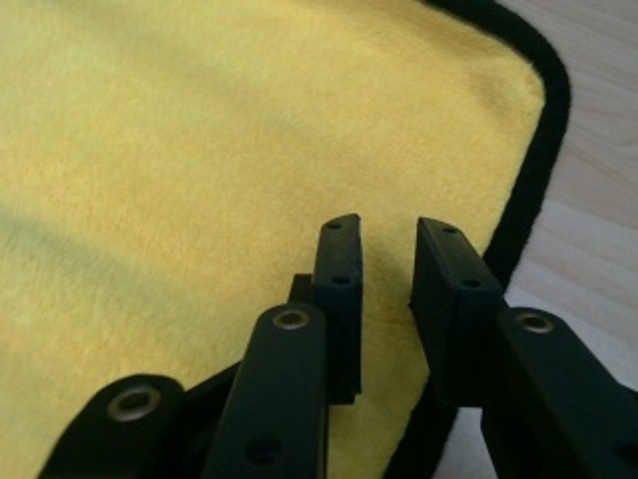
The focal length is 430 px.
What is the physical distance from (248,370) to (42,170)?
0.333ft

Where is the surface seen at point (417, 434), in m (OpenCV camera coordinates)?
(0.023, 0.045, 0.099)

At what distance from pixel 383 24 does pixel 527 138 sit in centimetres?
6.7

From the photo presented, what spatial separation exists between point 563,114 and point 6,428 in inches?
6.99

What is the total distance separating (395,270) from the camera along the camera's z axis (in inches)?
4.03

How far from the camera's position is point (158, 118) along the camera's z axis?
13.5 cm

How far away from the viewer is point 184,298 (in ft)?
0.364

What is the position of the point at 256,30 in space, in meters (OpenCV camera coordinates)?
(-0.022, -0.073, 0.153)

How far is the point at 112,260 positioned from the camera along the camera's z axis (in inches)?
4.52

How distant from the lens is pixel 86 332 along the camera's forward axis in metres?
0.107

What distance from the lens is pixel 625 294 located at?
0.375 ft

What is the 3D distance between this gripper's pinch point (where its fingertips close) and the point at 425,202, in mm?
26

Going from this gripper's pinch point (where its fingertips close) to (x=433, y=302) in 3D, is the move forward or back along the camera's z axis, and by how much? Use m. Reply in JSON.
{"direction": "back", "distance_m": 0.031}

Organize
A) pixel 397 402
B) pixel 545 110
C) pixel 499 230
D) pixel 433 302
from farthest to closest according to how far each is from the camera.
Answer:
pixel 545 110, pixel 499 230, pixel 397 402, pixel 433 302

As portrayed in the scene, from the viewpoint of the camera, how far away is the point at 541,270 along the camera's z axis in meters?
0.117

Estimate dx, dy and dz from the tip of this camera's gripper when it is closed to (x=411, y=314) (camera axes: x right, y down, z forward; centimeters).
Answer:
(0.4, 1.1, -1.0)

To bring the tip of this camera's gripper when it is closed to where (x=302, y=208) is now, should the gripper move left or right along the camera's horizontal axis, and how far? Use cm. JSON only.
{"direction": "left", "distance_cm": 2.2}

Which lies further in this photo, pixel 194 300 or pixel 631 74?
pixel 631 74

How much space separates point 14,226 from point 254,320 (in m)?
0.068

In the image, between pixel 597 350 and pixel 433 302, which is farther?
pixel 597 350

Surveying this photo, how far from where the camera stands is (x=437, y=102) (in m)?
0.142

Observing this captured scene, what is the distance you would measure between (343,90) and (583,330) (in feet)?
0.332

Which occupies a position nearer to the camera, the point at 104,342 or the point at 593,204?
the point at 104,342

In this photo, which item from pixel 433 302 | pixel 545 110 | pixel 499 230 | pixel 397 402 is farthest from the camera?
pixel 545 110

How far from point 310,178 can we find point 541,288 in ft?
0.236

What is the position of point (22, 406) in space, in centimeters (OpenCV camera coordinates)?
(-6.5, 3.7, 10.0)

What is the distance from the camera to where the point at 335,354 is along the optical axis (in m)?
0.077
